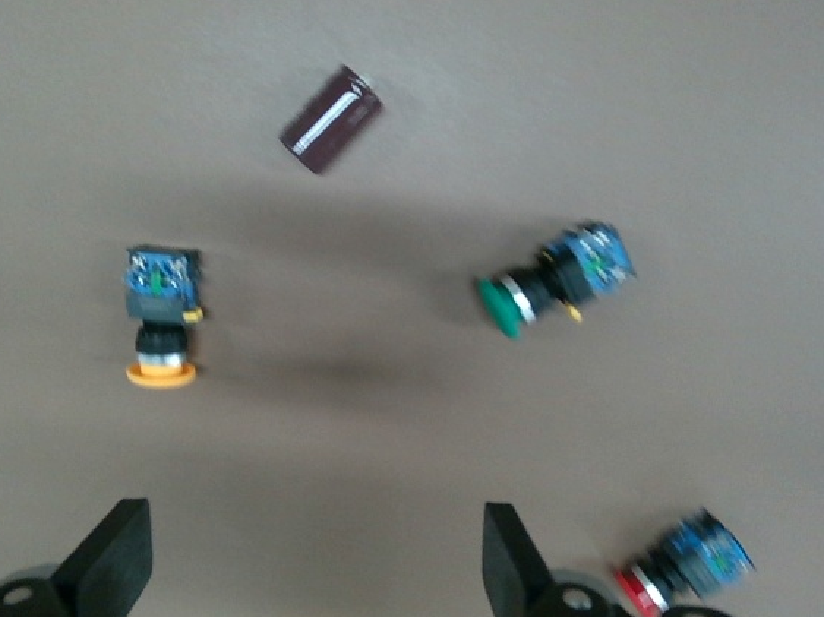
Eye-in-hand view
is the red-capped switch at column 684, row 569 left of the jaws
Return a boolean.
False
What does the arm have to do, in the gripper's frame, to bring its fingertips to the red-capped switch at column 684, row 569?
Right: 0.223 m, then down: 0.131 m, then forward: 0.183 m
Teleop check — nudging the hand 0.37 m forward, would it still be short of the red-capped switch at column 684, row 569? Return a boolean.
False
